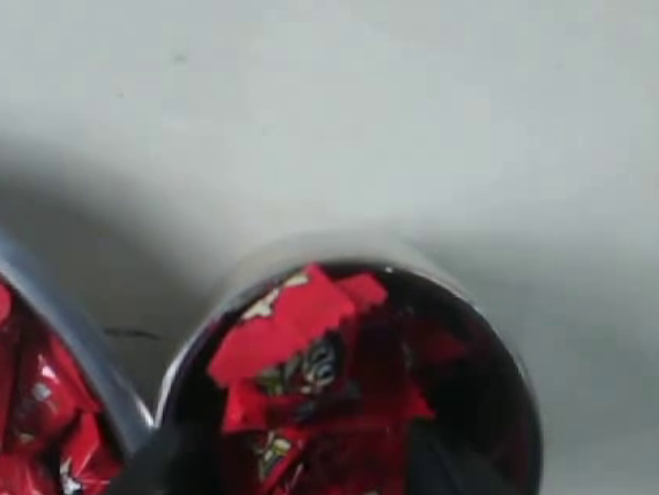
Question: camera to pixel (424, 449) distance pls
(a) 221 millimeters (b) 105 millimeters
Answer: (b)

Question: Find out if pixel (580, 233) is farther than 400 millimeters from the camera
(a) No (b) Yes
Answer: (a)

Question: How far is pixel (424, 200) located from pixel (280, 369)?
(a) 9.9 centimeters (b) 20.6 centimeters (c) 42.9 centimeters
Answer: (a)

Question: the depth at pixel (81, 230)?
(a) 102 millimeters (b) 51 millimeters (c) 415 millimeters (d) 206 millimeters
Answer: (d)

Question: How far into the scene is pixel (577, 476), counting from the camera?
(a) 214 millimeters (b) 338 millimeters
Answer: (a)

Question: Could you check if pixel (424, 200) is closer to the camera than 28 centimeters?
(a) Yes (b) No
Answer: (a)

